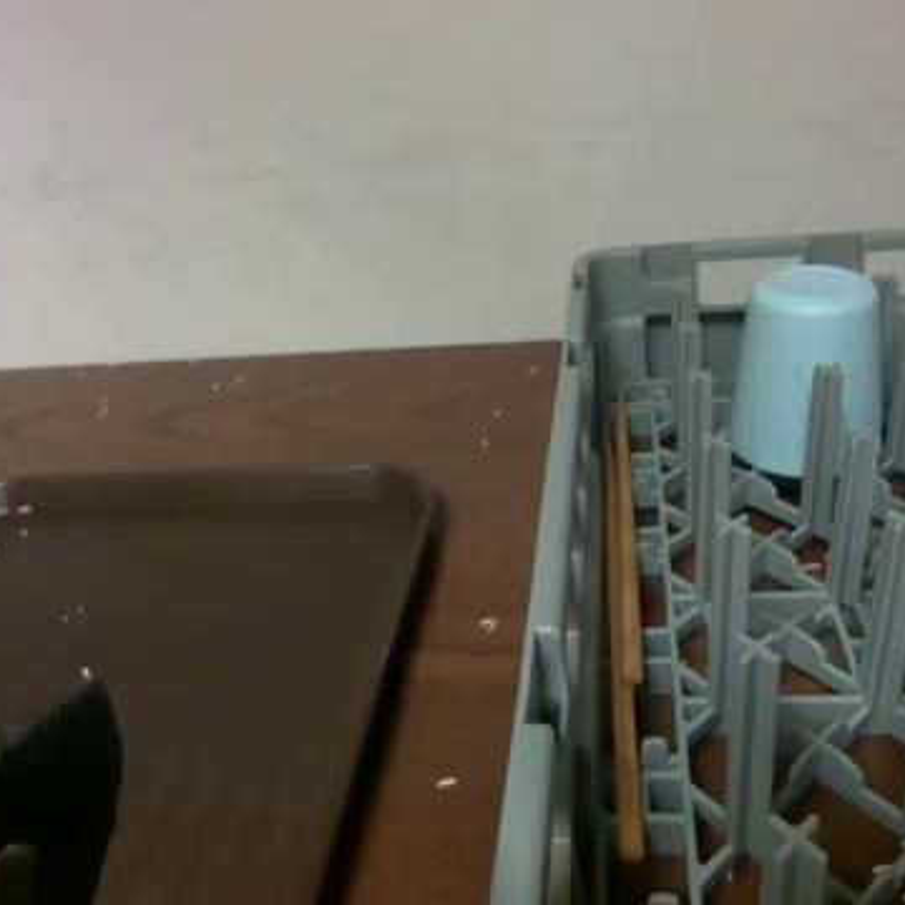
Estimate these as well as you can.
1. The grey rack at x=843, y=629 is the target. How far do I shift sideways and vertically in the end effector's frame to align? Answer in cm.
11.4 centimeters to the right / 12.1 centimeters down.
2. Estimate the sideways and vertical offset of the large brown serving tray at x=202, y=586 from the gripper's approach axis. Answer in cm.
16.7 centimeters to the left / 15.4 centimeters down.
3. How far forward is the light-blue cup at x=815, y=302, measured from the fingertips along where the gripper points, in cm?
About 28.0 centimeters.
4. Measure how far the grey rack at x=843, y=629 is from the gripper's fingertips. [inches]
About 9.8 inches.
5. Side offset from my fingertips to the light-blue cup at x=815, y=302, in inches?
4.6 inches to the right.
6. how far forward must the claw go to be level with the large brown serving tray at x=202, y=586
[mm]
About 259 millimeters.
